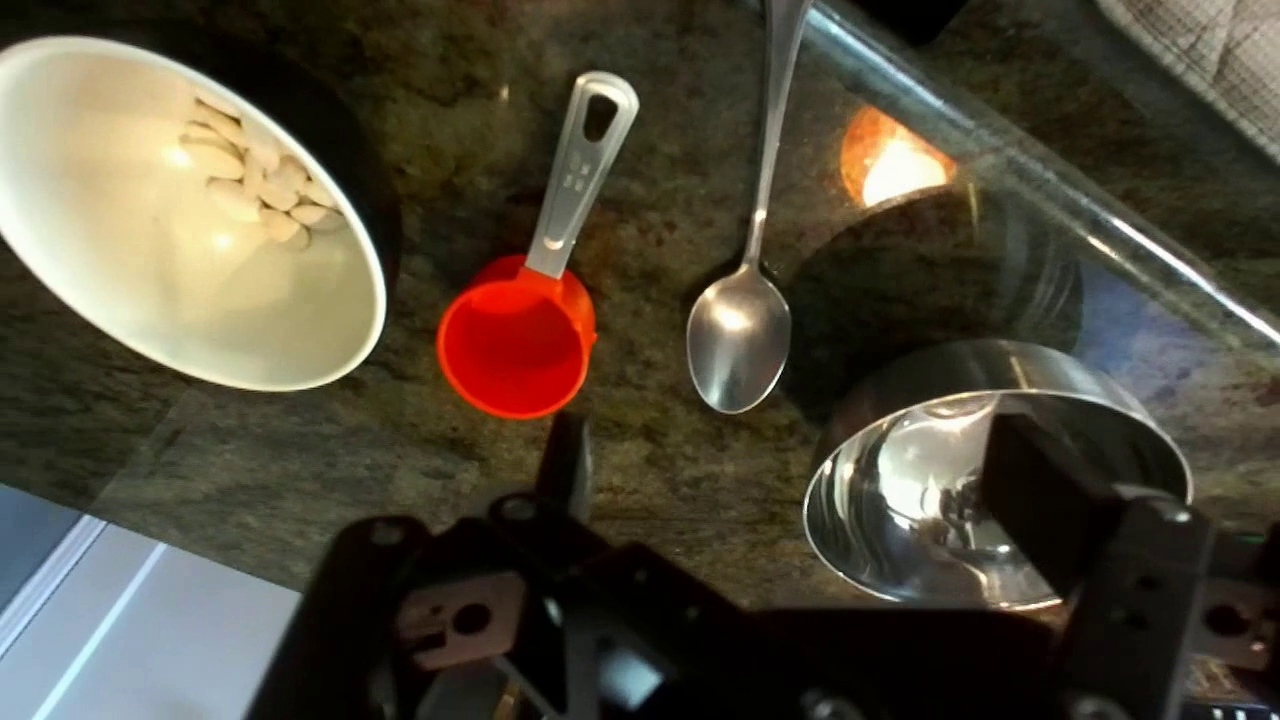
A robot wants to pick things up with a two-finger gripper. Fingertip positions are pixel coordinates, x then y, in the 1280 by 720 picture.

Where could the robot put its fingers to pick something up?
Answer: [[447, 227], [625, 353]]

